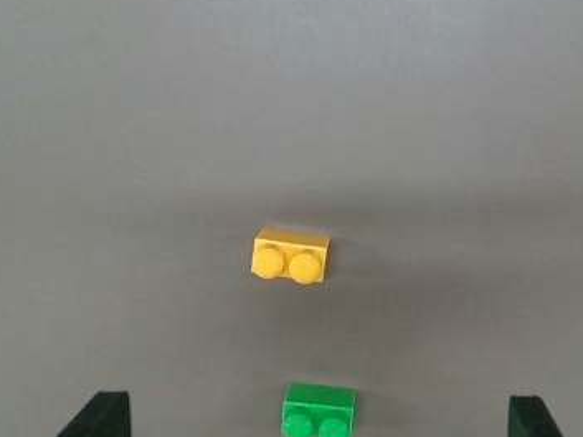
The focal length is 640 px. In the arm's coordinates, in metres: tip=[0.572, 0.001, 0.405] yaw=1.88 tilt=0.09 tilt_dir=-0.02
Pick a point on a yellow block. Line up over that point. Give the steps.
Yellow block: pixel (291, 256)
Where the gripper would land: (364, 158)
Offset right in the picture: about -0.064 m
Offset up in the picture: about -0.077 m
Picture right, in the arm's axes = (cos(yaw), sin(yaw)) = (cos(1.88), sin(1.88)) = (-0.304, 0.953)
Picture up, in the arm's axes = (-sin(yaw), cos(yaw)) = (-0.953, -0.304)
Move = offset right * picture right + offset up * picture up = -0.064 * (-0.304, 0.953) + (-0.077) * (-0.953, -0.304) = (0.093, -0.038) m
Goal = tip + move = (0.572, 0.001) + (0.093, -0.038) = (0.665, -0.037) m
Distance to move = sqrt(0.093^2 + (-0.038)^2) = 0.100 m
Lined up already (within 0.02 m)? 0.100 >= 0.02, so no
